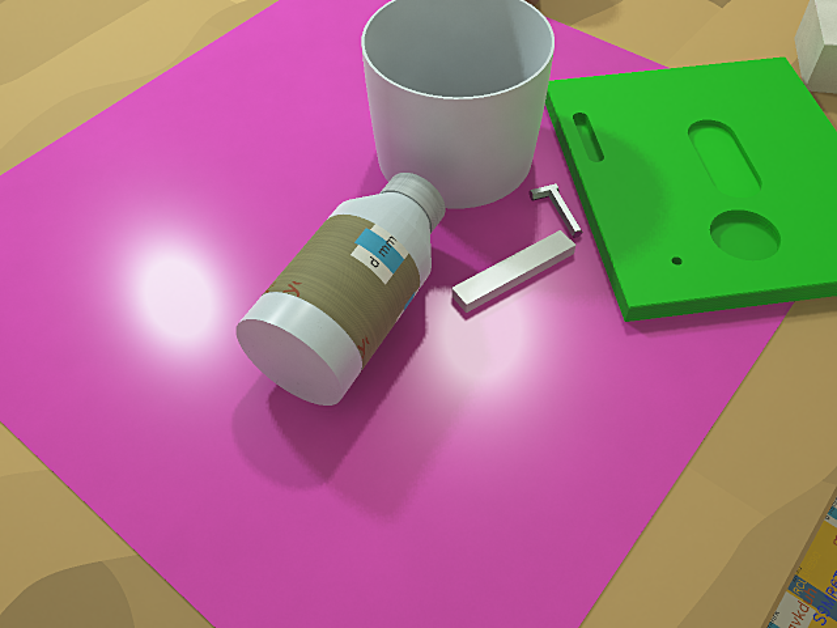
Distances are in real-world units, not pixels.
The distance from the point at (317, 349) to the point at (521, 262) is 12.0 cm.
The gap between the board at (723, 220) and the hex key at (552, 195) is 0.5 cm.
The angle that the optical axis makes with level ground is 53 degrees.
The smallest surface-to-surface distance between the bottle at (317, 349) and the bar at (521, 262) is 1.4 cm.
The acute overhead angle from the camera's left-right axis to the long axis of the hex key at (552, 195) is 73 degrees.
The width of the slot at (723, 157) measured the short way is 2.5 cm.
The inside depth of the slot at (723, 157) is 0.4 cm.
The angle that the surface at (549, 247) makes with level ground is 0 degrees.
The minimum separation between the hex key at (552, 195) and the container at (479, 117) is 0.7 cm.
